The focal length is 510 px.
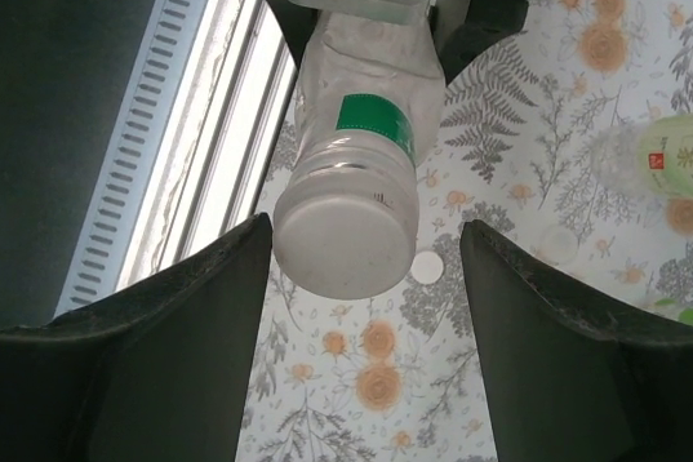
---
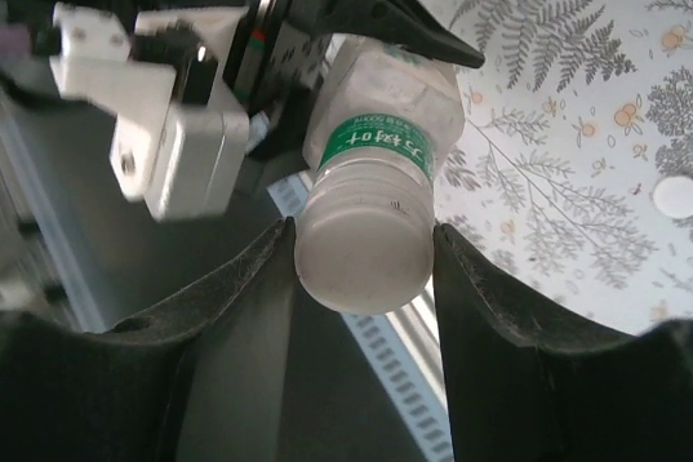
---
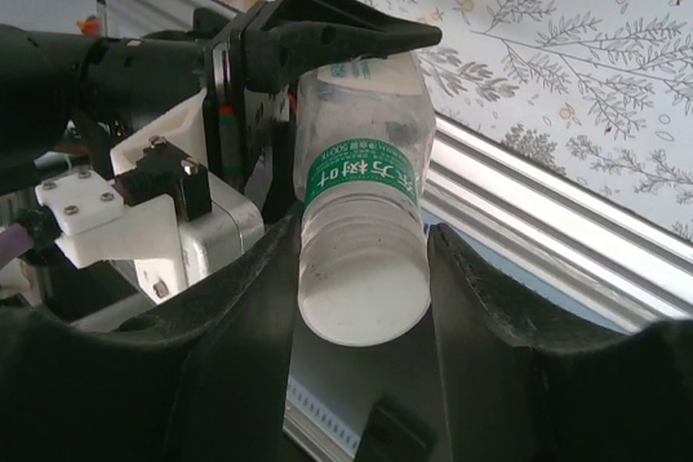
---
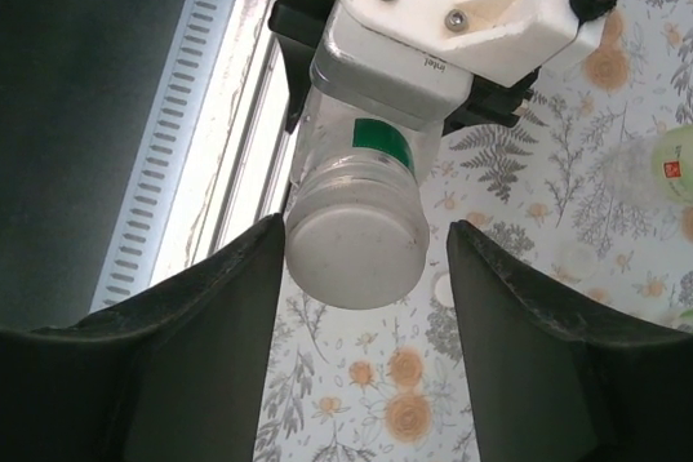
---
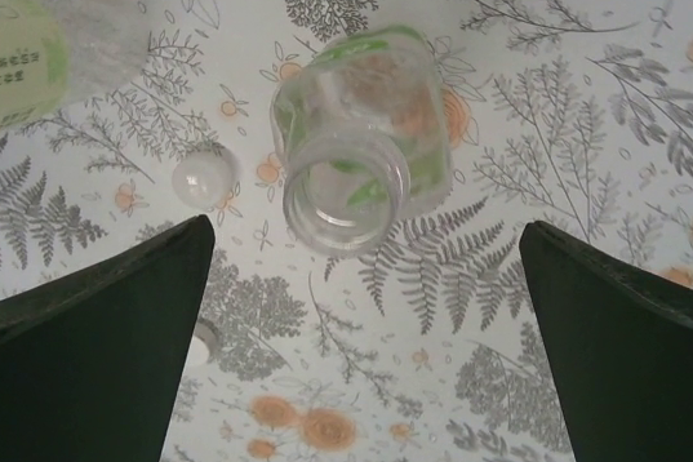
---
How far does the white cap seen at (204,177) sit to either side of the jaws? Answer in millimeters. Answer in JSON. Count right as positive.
{"right_mm": -95}

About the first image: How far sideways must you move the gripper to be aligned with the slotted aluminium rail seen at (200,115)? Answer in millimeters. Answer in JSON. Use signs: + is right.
{"right_mm": -144}

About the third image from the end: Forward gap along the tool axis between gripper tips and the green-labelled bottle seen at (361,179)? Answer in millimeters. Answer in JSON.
{"value_mm": 19}

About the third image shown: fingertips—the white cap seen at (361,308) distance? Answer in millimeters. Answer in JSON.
{"value_mm": 23}

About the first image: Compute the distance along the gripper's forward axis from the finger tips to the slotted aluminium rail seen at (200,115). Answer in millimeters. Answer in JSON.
{"value_mm": 228}

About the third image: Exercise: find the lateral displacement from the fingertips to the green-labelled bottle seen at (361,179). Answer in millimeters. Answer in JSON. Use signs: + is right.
{"right_mm": -1}

